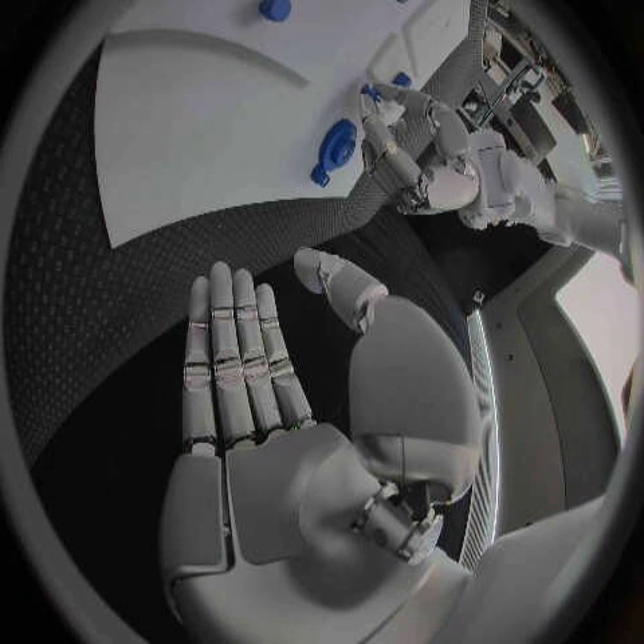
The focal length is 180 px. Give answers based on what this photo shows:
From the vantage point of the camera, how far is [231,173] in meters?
0.127

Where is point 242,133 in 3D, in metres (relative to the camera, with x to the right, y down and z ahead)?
(-0.060, -0.116, 0.104)

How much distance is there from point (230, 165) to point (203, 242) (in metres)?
0.073

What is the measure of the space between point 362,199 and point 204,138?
441mm

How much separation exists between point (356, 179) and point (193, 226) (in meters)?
0.307

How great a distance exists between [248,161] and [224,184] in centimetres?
2.7

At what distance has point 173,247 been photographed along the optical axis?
132 millimetres

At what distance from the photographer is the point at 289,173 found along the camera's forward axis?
7.12 inches

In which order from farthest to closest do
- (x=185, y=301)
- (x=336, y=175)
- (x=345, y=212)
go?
(x=345, y=212) > (x=336, y=175) > (x=185, y=301)

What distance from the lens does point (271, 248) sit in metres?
0.286

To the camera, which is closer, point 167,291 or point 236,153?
point 236,153

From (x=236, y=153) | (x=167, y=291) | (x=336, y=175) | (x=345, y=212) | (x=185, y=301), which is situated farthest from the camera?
(x=345, y=212)

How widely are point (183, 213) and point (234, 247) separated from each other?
0.093 metres

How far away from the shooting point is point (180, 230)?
4.98 inches

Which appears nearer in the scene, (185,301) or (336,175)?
(185,301)

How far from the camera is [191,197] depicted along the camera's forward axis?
0.367 ft

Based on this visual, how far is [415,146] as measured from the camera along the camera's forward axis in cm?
39.4

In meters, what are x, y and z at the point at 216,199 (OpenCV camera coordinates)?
(-0.094, -0.088, 0.135)

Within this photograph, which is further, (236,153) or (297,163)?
(297,163)

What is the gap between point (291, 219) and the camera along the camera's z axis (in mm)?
268

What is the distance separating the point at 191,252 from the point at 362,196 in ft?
1.380

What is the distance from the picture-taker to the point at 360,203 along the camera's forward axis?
1.482ft

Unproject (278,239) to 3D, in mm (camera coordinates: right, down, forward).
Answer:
(-67, -105, 281)
